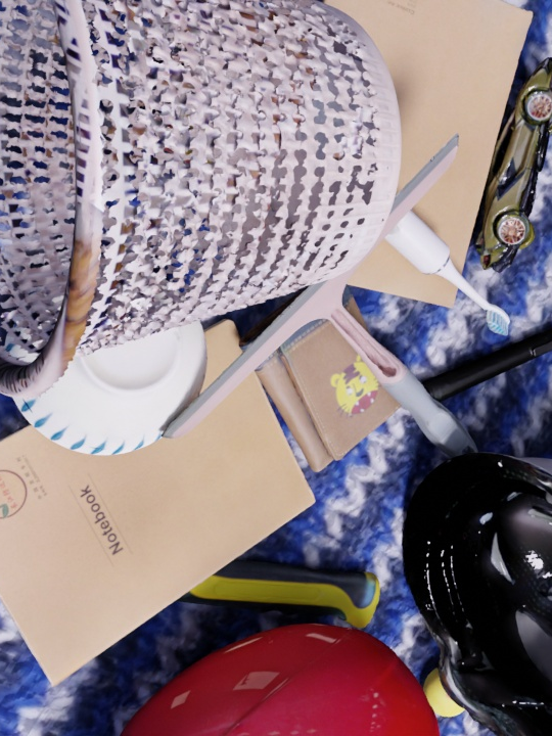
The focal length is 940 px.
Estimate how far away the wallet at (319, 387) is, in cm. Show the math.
Endpoints: (282, 346), (359, 442)
Real span ~ 8.6 cm
Span in the image = sqrt((359 - 282)**2 + (442 - 346)**2) = 123 px
Depth = focal length * real span / span in the image = 940 * 8.6 / 123 = 65.7 cm
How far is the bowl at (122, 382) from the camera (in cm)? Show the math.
Endpoints: (15, 403), (206, 347)
Real span ~ 11.6 cm
Span in the image = sqrt((206 - 15)**2 + (403 - 347)**2) = 199 px
Depth = focal length * real span / span in the image = 940 * 11.6 / 199 = 54.8 cm
